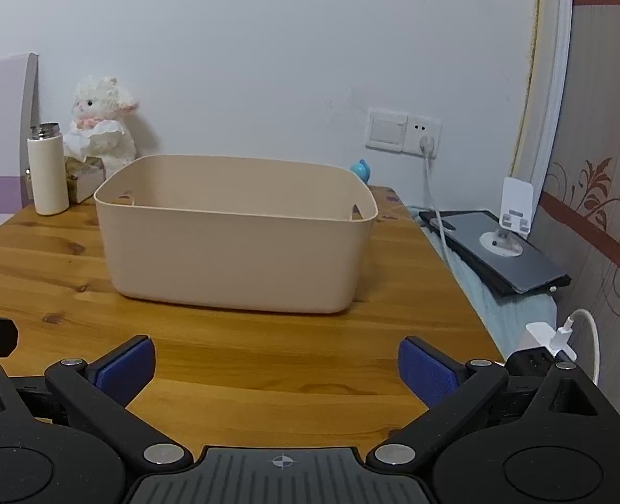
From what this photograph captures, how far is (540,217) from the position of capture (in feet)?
2.857

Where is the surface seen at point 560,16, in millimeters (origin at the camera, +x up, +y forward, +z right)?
(564, 677, 621)

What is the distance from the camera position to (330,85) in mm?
793

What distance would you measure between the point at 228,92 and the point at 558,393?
2.740ft

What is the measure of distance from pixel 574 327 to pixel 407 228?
1.513 feet

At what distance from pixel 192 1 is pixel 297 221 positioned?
64.1 centimetres

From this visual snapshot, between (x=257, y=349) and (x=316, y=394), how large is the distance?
0.077 metres

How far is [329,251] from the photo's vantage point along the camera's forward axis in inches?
14.90

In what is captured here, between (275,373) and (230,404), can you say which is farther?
(275,373)

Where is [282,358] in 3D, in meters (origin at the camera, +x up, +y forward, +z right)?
(-0.102, 0.364, -0.026)

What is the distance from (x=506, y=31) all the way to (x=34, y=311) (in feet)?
3.443

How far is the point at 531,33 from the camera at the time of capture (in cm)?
74.0

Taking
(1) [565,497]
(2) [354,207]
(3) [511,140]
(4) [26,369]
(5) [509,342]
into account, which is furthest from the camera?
(3) [511,140]

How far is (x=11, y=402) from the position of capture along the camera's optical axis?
5.8 cm

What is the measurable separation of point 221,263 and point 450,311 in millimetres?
287

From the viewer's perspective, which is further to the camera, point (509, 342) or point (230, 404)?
point (509, 342)

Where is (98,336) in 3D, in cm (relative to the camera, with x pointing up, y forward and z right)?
(-8.6, 34.6, -21.1)

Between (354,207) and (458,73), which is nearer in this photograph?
(354,207)

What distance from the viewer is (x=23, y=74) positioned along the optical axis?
2.154 feet

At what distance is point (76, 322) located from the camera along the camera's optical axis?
0.358 m

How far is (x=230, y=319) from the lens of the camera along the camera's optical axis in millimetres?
404

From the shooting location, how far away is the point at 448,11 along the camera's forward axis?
2.357 ft

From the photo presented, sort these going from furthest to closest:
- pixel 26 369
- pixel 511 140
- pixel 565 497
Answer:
1. pixel 511 140
2. pixel 26 369
3. pixel 565 497
